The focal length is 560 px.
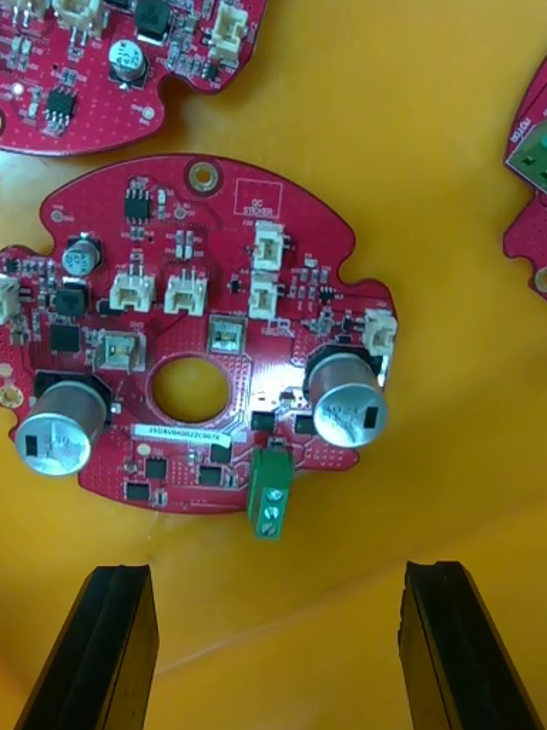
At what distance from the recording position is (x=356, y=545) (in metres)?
0.159

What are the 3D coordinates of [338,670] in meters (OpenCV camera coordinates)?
(0.016, 0.076, 0.145)

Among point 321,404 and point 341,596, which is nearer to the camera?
point 321,404

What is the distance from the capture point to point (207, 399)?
5.51 inches

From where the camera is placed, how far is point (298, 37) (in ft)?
0.381

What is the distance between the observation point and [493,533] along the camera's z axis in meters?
0.157

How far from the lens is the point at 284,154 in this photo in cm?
12.4

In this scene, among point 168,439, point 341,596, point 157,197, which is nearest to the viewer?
point 157,197

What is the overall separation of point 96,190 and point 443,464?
111 mm

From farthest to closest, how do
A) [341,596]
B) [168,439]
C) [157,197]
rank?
[341,596]
[168,439]
[157,197]

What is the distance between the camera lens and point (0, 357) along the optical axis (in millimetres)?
129

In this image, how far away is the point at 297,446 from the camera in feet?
0.468

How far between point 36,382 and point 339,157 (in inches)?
3.41

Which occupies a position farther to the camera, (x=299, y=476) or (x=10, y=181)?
(x=299, y=476)

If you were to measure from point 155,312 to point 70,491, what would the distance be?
0.191 ft

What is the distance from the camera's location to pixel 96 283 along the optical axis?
0.121 meters

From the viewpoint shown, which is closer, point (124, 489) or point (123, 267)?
point (123, 267)

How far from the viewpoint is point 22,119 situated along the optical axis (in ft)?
0.347

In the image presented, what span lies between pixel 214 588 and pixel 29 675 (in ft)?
0.195

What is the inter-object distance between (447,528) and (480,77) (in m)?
0.117

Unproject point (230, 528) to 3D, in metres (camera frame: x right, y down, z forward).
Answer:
(-0.012, 0.044, 0.156)

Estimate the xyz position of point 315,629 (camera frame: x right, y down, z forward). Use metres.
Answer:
(0.012, 0.072, 0.158)
